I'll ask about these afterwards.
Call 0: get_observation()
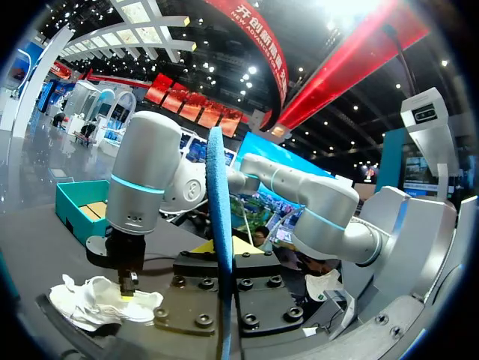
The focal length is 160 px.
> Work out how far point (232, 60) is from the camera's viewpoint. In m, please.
Approximately 4.37 m.
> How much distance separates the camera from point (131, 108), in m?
Approximately 4.39 m.
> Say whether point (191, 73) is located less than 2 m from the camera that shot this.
No.
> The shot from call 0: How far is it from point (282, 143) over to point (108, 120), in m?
Approximately 7.26 m.
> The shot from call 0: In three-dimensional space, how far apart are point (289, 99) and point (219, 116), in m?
Approximately 3.08 m.
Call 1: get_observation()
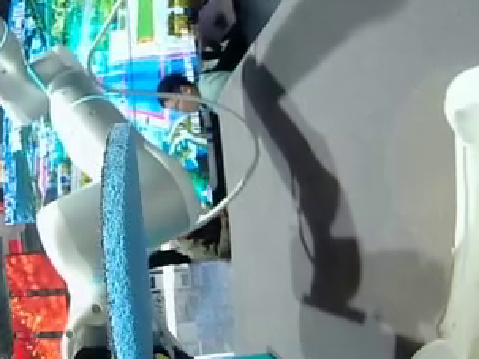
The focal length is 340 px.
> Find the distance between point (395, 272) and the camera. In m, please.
Approximately 0.31 m.
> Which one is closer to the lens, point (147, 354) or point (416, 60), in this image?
Point (147, 354).
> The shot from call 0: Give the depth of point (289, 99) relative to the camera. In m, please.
Approximately 5.39 m.
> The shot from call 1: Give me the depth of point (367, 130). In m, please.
Approximately 0.35 m.
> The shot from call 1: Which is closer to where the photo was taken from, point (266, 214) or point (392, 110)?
Point (392, 110).
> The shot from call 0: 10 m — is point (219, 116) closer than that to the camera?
Yes.
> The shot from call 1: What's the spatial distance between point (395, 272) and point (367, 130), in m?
Approximately 0.15 m.
